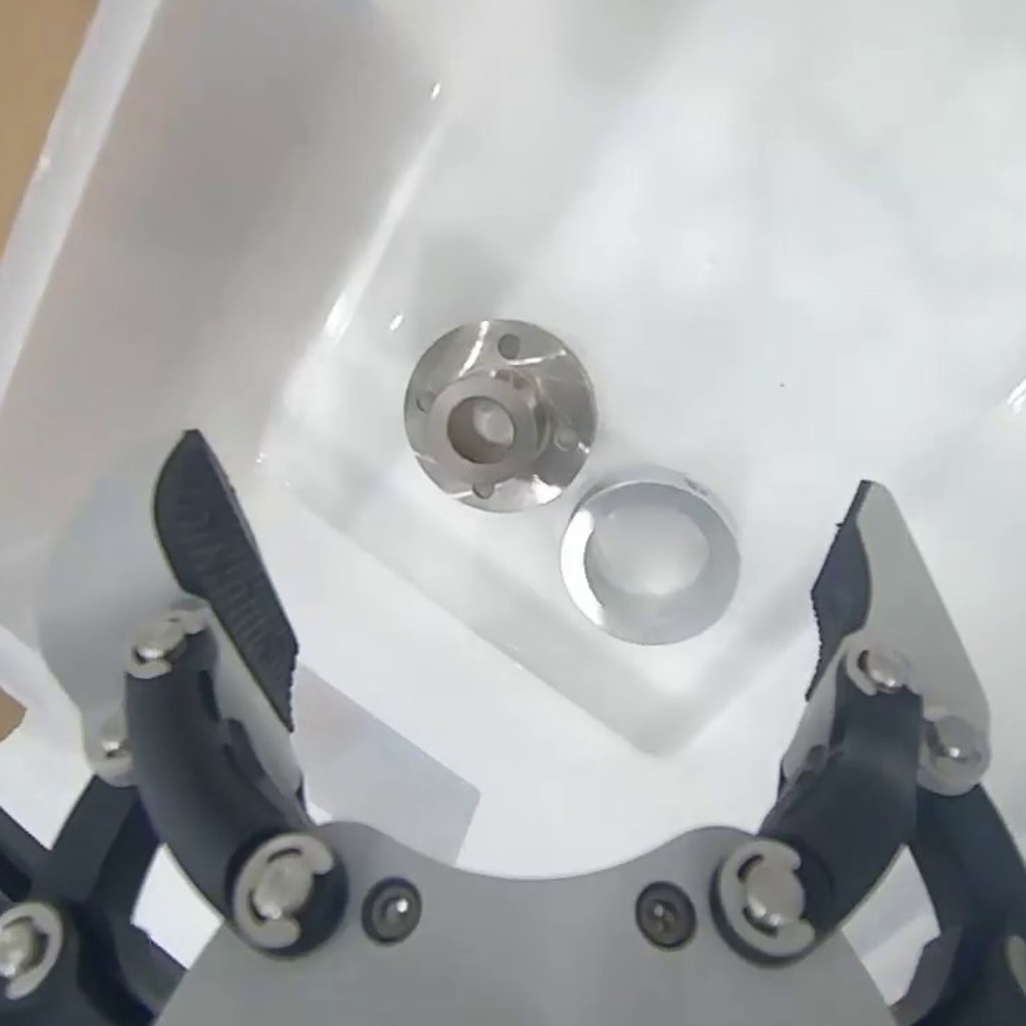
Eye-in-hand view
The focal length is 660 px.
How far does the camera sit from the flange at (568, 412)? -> About 17.9 centimeters.
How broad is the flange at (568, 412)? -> About 5.4 centimeters.
